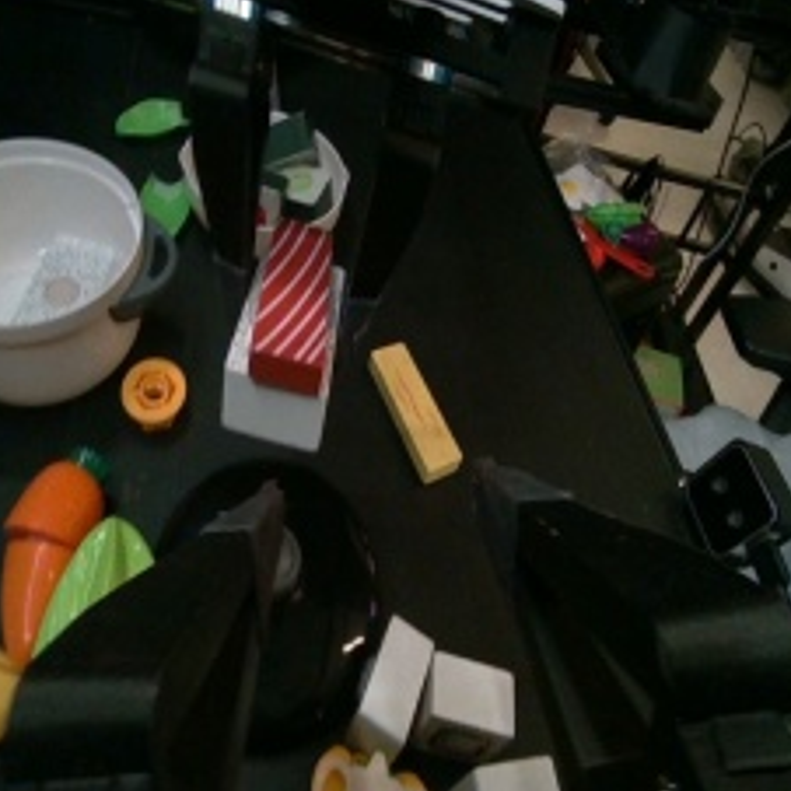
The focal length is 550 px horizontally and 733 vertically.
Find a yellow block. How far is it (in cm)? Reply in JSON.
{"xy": [411, 407], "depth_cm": 35.2}
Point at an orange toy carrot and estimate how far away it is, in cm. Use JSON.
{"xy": [33, 523], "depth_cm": 23.4}
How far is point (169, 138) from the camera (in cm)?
46.3
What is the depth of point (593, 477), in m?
0.369
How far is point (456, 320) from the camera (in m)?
0.417
